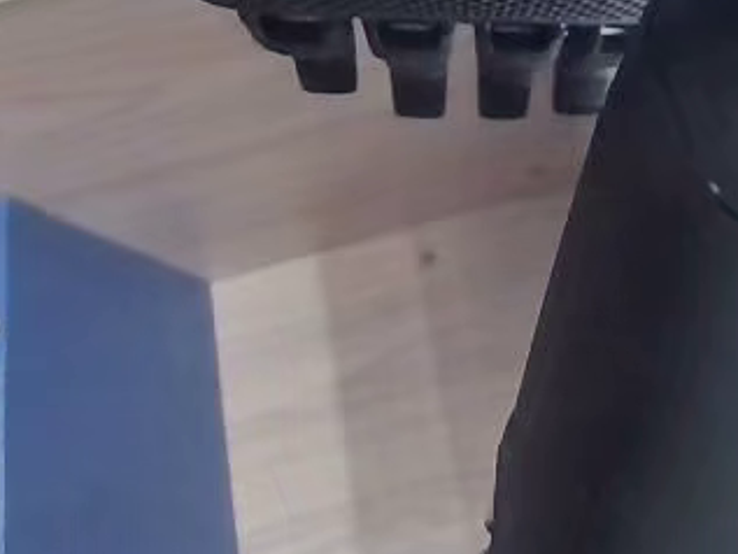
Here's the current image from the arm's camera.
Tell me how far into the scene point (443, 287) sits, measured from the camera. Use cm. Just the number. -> 61.0
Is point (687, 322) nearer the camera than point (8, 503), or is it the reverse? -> point (687, 322)
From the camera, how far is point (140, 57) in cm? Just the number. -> 34.3
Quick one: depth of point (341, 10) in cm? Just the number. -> 8.3
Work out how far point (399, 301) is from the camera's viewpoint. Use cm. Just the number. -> 61.6
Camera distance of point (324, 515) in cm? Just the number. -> 59.3
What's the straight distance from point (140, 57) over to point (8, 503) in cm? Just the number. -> 23.7
